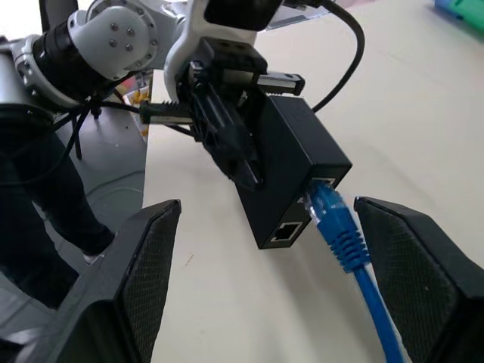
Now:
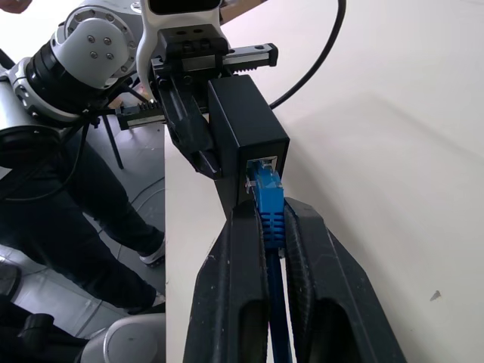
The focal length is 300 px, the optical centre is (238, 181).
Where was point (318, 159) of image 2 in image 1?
hidden
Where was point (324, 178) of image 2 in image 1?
hidden
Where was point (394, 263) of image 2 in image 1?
hidden
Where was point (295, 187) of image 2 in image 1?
hidden
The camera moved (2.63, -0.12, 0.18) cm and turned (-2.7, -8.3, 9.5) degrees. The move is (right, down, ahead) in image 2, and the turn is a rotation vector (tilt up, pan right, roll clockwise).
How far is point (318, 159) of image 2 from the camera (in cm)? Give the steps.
Match in image 1: hidden, so can't triangulate
Estimated depth ≈ 26.7 cm
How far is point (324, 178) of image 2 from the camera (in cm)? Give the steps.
Match in image 1: hidden, so can't triangulate
Estimated depth ≈ 25.1 cm
